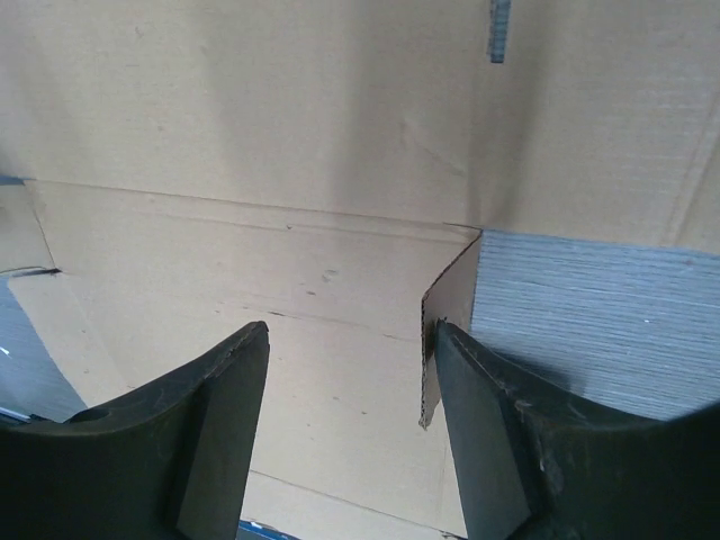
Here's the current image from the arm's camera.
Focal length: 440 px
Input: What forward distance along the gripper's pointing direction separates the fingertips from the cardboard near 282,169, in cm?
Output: Approx. 7.4 cm.
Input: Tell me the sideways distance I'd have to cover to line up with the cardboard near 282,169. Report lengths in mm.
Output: Best guess: 28 mm to the left.
